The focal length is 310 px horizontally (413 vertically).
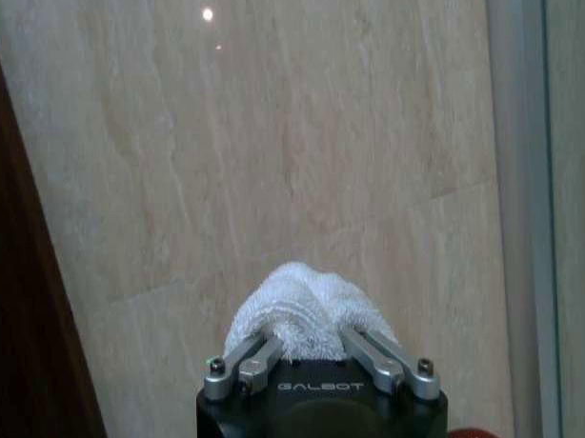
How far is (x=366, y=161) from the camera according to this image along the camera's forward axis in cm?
33.9

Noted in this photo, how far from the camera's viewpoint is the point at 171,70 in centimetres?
30.8

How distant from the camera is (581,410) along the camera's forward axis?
380 millimetres

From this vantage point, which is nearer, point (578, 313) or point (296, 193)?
point (296, 193)

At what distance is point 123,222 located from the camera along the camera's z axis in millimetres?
318

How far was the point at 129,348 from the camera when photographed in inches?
13.10

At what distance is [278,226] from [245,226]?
1.40 inches

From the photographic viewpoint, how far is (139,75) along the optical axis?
12.02 inches

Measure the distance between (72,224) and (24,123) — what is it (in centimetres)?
8.2

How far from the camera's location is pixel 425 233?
35.5 centimetres

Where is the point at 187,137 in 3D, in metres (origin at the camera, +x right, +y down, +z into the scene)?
(-0.106, -0.062, 0.316)

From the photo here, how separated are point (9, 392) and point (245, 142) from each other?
1.000 feet

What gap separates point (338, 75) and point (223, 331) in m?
0.241

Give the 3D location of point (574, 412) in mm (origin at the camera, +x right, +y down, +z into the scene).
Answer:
(345, 178, 374)

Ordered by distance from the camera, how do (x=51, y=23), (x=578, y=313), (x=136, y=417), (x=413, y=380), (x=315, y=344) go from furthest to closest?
1. (x=578, y=313)
2. (x=136, y=417)
3. (x=51, y=23)
4. (x=315, y=344)
5. (x=413, y=380)

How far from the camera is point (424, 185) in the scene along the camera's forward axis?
349mm

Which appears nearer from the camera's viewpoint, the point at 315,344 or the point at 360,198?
the point at 315,344

